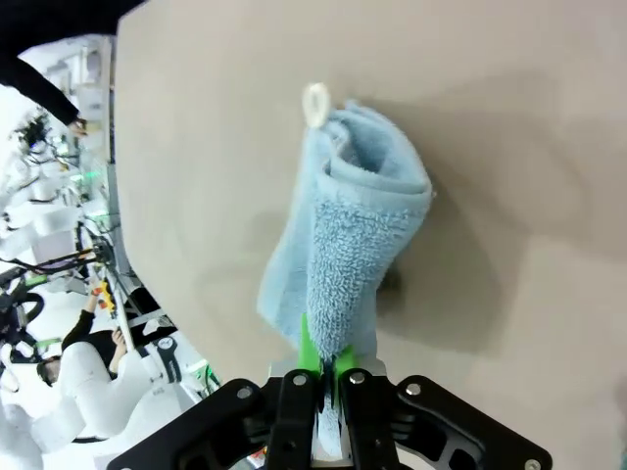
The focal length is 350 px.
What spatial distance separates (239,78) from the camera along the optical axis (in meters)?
0.32

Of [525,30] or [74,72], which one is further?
[74,72]

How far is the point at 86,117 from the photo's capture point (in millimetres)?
1424

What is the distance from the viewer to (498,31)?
0.15 meters

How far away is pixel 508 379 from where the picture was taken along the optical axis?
0.641ft

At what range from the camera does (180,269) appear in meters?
0.54

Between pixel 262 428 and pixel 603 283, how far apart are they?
0.18m

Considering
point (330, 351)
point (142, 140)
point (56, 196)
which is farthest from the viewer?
point (56, 196)

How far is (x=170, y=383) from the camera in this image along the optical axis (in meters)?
0.80

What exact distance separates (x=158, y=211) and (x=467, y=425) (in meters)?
0.58

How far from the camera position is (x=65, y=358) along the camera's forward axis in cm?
68.2

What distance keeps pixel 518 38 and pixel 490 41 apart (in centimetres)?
1.7

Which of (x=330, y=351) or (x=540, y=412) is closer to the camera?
(x=330, y=351)

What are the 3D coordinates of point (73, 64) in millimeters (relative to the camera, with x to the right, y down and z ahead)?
(-1408, -1030, 1553)

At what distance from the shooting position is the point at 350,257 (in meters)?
0.12

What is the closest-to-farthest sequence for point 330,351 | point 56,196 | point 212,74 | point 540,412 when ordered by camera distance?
1. point 330,351
2. point 540,412
3. point 212,74
4. point 56,196

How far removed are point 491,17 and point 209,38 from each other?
0.31m

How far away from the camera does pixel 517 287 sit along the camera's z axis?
18.1 cm

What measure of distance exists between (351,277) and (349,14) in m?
0.20

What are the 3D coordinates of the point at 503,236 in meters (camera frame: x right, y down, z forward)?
(0.107, -0.002, 0.182)

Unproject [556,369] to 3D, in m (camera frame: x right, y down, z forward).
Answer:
(0.147, 0.078, 0.169)

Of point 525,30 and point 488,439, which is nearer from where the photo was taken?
point 488,439

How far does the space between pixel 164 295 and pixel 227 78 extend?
0.47m
